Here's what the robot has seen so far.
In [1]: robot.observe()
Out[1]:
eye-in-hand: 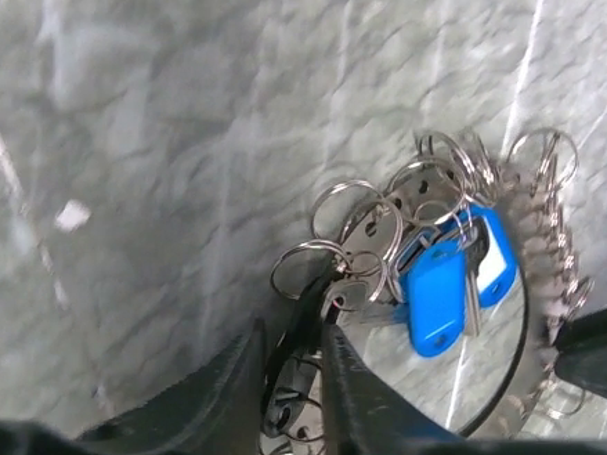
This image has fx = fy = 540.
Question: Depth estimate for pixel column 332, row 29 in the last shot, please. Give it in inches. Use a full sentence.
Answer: In camera coordinates, pixel column 332, row 29 in the last shot has a depth of 5.8 inches.

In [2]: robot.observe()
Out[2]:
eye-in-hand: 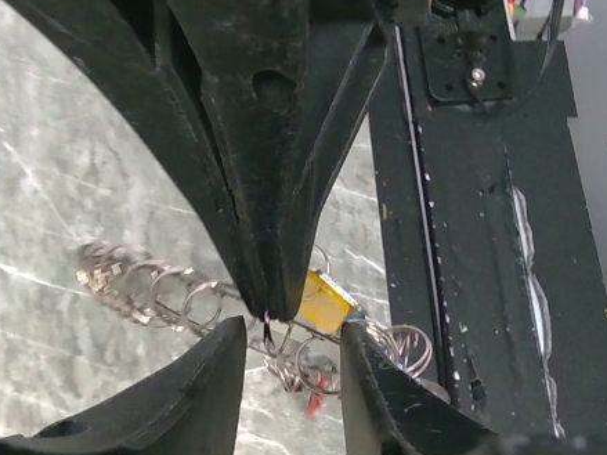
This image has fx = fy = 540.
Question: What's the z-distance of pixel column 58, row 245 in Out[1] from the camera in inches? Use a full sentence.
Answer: The distance from the camera to pixel column 58, row 245 in Out[1] comes out to 4.8 inches.

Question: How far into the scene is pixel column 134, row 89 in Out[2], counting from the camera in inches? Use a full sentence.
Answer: From where the picture was taken, pixel column 134, row 89 in Out[2] is about 3.8 inches away.

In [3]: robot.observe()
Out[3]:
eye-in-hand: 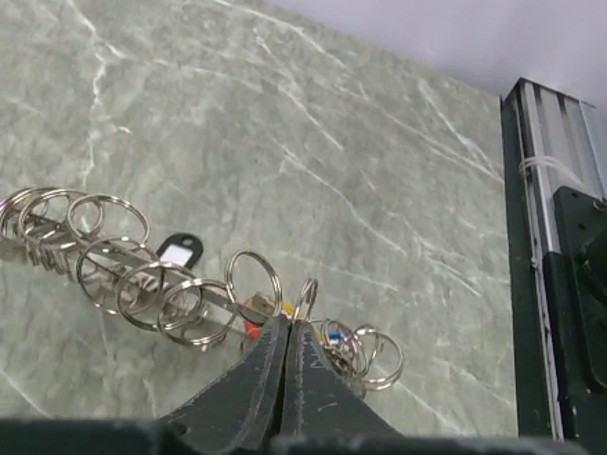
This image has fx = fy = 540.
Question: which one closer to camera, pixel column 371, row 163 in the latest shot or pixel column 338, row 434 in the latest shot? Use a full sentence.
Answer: Pixel column 371, row 163 in the latest shot and pixel column 338, row 434 in the latest shot differ in depth, and the closer of them is pixel column 338, row 434 in the latest shot.

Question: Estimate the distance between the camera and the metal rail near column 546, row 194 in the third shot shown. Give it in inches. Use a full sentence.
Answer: The metal rail near column 546, row 194 in the third shot shown is at a depth of 18.0 inches.

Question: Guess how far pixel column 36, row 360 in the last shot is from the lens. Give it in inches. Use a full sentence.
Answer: The z-distance from the camera to pixel column 36, row 360 in the last shot is 9.4 inches.

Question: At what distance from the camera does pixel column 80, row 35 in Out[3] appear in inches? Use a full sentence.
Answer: From where the picture was taken, pixel column 80, row 35 in Out[3] is about 16.5 inches away.

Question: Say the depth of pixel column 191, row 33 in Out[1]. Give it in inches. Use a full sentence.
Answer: Seen from the camera, pixel column 191, row 33 in Out[1] lies at a depth of 5.1 inches.

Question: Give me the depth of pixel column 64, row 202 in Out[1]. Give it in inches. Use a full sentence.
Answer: Pixel column 64, row 202 in Out[1] appears at a camera distance of 4.8 inches.

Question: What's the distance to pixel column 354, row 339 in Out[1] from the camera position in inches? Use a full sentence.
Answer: The camera sees pixel column 354, row 339 in Out[1] at a depth of 6.8 inches.

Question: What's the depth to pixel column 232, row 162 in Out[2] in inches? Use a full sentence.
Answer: Pixel column 232, row 162 in Out[2] sits 4.1 inches from the camera.

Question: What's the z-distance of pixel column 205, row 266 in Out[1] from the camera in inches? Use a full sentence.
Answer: Along the camera's viewing axis, pixel column 205, row 266 in Out[1] is 5.6 inches out.

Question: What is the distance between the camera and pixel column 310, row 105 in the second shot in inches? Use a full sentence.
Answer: Along the camera's viewing axis, pixel column 310, row 105 in the second shot is 4.8 inches out.

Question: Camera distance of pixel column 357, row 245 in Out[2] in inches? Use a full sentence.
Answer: The distance from the camera to pixel column 357, row 245 in Out[2] is 15.0 inches.

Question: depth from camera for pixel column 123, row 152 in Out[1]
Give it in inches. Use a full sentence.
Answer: The distance from the camera to pixel column 123, row 152 in Out[1] comes out to 5.0 inches.

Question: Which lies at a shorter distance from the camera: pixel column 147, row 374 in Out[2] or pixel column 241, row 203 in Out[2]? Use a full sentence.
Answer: Between pixel column 241, row 203 in Out[2] and pixel column 147, row 374 in Out[2], the nearer to the camera turns out to be pixel column 241, row 203 in Out[2].

